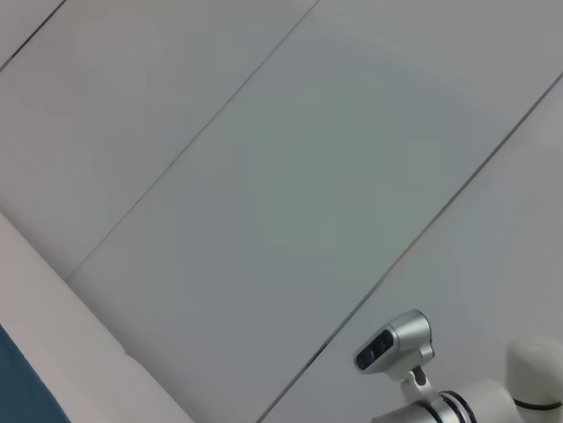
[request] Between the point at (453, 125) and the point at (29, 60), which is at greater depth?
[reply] The point at (29, 60).
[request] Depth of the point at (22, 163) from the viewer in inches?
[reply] 45.1 in.
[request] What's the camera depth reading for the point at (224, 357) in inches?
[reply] 37.5 in.
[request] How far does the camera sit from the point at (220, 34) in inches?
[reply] 43.8 in.
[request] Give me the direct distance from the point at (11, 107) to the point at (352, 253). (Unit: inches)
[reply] 26.2 in.
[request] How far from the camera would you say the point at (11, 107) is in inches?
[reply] 46.4 in.
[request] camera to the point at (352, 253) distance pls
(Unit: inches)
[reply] 37.6 in.
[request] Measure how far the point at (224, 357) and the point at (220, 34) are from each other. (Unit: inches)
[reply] 20.8 in.
